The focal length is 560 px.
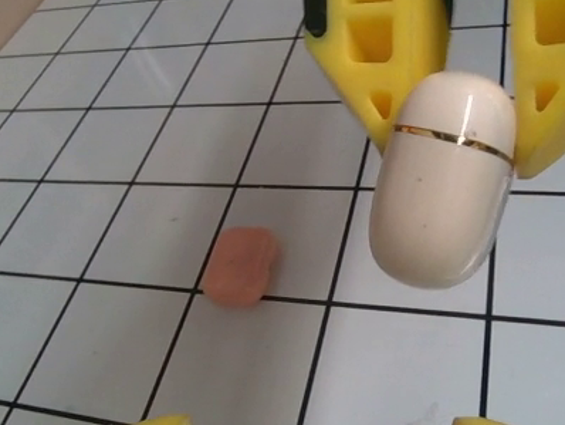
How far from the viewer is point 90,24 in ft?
2.328

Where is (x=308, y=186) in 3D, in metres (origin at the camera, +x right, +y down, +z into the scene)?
(0.021, -0.019, 0.437)

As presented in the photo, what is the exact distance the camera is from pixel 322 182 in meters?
0.436

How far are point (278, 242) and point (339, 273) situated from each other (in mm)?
56

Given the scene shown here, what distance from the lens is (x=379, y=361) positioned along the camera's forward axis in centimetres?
32.9

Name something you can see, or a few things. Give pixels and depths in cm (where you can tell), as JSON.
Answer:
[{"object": "pink block", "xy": [242, 266], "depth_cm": 37.8}, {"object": "tiles", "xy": [46, 138], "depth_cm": 57.5}, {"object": "gold band", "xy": [457, 141]}]

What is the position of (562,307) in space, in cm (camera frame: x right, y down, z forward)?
(16.6, 5.6, 32.0)

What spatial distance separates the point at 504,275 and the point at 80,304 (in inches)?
11.83

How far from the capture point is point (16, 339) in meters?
0.416

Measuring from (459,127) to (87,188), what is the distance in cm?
45.5

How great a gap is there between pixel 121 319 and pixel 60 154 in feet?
0.724

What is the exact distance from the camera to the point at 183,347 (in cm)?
37.3

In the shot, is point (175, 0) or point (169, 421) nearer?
point (169, 421)

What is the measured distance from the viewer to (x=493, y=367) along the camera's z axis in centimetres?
30.8

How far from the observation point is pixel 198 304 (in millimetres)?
392

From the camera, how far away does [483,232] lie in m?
0.104

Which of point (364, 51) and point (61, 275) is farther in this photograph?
point (61, 275)

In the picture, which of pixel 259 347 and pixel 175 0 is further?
pixel 175 0
